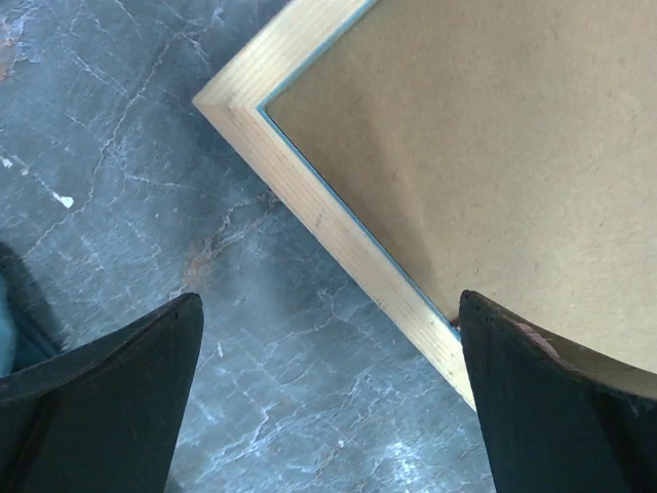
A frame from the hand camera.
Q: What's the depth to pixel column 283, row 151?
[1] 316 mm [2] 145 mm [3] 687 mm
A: [2]
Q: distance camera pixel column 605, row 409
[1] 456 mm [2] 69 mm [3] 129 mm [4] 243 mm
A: [2]
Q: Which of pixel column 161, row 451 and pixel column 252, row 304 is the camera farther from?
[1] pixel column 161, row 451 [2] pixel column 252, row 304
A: [2]
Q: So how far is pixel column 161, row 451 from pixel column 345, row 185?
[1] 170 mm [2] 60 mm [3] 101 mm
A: [3]
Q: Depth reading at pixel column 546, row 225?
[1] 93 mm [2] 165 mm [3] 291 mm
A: [2]
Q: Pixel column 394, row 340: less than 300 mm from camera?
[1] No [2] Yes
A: [2]
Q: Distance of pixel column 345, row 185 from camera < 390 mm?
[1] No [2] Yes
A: [2]
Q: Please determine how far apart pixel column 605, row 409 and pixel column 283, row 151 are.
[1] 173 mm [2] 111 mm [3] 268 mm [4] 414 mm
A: [2]
